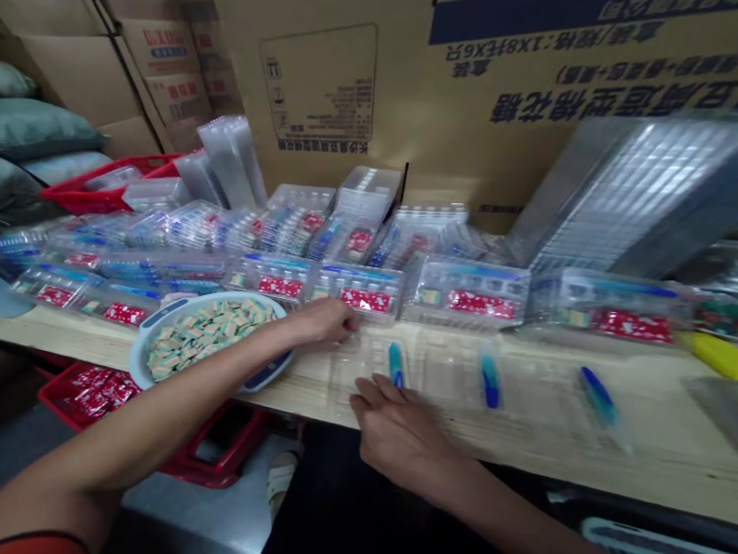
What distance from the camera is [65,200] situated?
77.3 centimetres

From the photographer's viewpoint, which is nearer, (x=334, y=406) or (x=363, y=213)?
(x=334, y=406)

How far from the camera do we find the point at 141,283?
1.800ft

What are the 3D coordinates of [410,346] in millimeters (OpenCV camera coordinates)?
(60, 144, 491)

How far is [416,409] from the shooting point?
323 mm

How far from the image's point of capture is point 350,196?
1.978 ft

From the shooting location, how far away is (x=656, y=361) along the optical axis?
0.508 m

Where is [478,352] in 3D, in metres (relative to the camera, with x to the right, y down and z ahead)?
(0.155, 0.148, 0.485)

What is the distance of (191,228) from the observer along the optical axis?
59.5cm

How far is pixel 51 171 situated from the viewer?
0.798m

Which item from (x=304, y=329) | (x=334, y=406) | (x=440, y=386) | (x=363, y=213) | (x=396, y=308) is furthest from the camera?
(x=363, y=213)

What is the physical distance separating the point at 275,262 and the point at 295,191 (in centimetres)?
29.4

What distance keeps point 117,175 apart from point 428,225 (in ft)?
3.510

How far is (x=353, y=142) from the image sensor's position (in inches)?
26.03

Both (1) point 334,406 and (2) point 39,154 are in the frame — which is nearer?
(1) point 334,406

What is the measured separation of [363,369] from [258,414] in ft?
1.810

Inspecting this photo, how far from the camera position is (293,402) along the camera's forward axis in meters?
0.385

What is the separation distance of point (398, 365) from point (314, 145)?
0.647m

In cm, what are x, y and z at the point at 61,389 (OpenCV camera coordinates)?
(-64.4, 31.6, 49.1)

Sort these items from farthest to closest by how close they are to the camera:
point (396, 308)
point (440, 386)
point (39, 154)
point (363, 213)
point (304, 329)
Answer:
1. point (39, 154)
2. point (363, 213)
3. point (396, 308)
4. point (440, 386)
5. point (304, 329)

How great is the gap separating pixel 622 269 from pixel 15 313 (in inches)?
46.08

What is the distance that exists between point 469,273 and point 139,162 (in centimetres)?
131.9

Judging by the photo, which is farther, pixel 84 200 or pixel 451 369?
pixel 84 200
